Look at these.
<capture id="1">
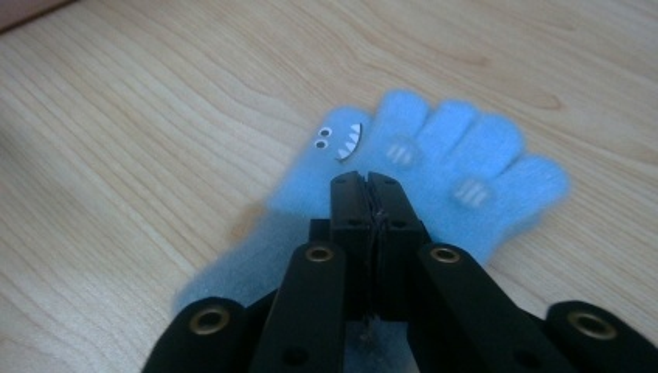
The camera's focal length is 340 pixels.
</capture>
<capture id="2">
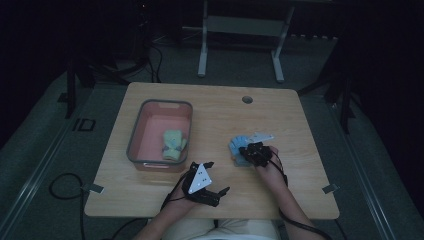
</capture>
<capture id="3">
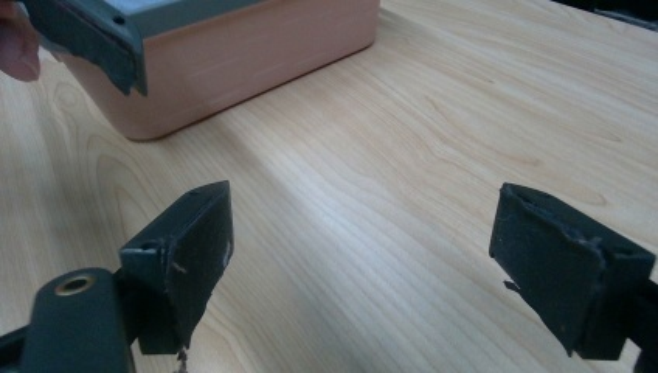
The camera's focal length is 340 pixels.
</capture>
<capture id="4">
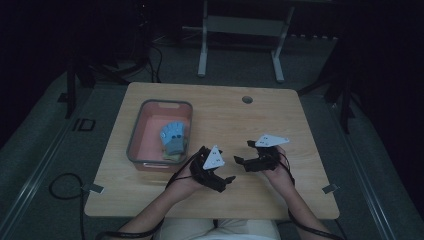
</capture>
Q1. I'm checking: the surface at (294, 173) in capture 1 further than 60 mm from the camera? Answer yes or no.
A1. Yes.

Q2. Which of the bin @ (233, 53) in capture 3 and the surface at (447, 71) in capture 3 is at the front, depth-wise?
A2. The bin @ (233, 53) in capture 3.

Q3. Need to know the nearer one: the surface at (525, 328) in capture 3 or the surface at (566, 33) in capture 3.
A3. The surface at (525, 328) in capture 3.

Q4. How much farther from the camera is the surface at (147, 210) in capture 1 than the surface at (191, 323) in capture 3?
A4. 59 mm.

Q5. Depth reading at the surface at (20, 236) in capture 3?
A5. ~197 mm.

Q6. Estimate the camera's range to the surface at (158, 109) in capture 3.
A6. ~231 mm.

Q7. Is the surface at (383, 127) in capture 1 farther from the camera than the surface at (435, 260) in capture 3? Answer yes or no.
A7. No.

